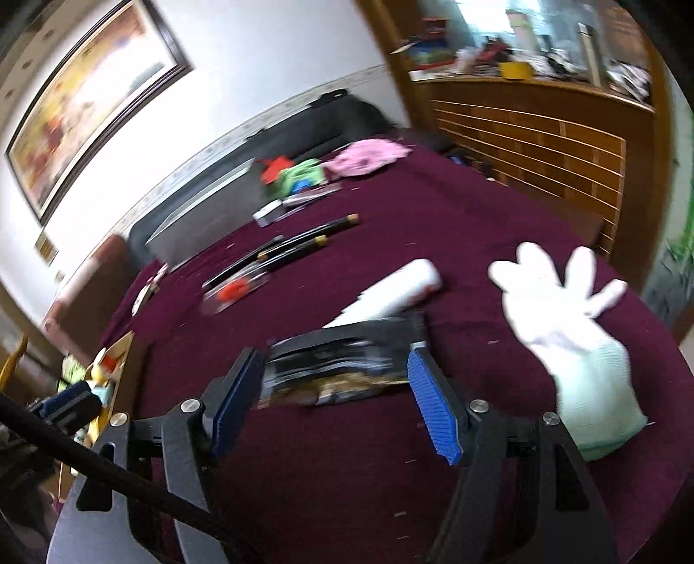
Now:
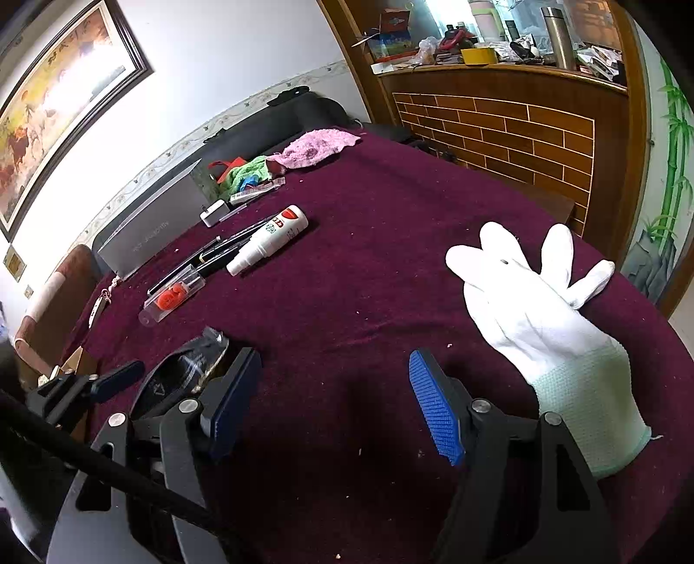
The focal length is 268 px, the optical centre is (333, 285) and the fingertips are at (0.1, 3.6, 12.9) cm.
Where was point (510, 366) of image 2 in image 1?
[537, 361]
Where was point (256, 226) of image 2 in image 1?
[319, 229]
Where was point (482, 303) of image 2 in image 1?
[520, 309]
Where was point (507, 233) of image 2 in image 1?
[540, 252]
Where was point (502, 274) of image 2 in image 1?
[536, 287]
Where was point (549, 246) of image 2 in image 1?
[574, 265]
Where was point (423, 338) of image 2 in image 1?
[470, 336]
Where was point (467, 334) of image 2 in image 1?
[506, 334]
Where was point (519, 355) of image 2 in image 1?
[545, 351]
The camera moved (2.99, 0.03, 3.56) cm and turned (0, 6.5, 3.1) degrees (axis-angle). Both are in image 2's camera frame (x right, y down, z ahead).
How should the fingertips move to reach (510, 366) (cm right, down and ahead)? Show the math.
Same point in image 1: (537, 361)
Lens distortion: too large to triangulate
Depth by eye: about 11.6 cm
Right of the camera: about 9.6 cm
Down from the camera: about 4.4 cm
Offset = (right, down, depth) - fingertips = (9.6, 4.4, 11.6) - (0.1, 3.6, 12.9) = (9.5, 0.8, -1.3) cm
Between the fingers? no
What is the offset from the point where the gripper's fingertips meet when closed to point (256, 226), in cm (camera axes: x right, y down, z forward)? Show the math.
Same point in image 1: (319, 229)
Lens distortion: too large to triangulate
Depth by eye: about 31.4 cm
Right of the camera: about -9.4 cm
Down from the camera: about -7.2 cm
Offset = (right, down, depth) - fingertips = (-9.4, -7.2, 31.4) - (0.1, 3.6, 12.9) = (-9.5, -10.8, 18.5) cm
Between the fingers? no
